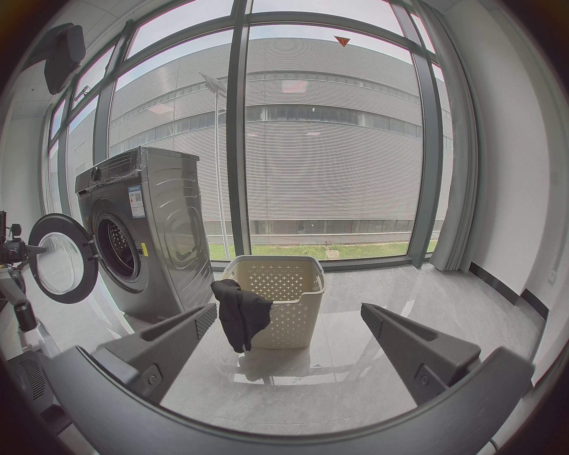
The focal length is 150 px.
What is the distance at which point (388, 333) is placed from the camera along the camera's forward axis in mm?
66

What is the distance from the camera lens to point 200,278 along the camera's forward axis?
745 millimetres

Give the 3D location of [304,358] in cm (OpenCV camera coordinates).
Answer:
(8.2, 55.1, 52.2)

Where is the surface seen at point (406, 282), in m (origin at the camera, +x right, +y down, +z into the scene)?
(0.909, 0.412, 0.929)

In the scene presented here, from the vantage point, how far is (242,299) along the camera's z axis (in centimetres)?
44.4

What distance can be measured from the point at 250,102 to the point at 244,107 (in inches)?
2.02

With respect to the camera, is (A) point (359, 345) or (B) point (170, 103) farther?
(B) point (170, 103)

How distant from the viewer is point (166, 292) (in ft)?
1.65

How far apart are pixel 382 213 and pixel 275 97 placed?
1.14 m

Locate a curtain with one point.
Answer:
(461,195)

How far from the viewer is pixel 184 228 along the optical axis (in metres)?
0.62

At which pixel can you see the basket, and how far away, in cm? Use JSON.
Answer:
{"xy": [279, 296], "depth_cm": 74.7}

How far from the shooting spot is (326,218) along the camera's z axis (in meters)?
1.09

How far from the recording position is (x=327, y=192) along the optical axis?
1030mm

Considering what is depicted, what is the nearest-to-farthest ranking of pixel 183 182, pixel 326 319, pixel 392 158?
pixel 183 182 → pixel 326 319 → pixel 392 158

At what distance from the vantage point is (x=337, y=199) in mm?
1047

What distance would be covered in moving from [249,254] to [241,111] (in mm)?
984

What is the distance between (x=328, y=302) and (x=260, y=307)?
1.806 feet

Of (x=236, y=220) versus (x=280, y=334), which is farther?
(x=236, y=220)
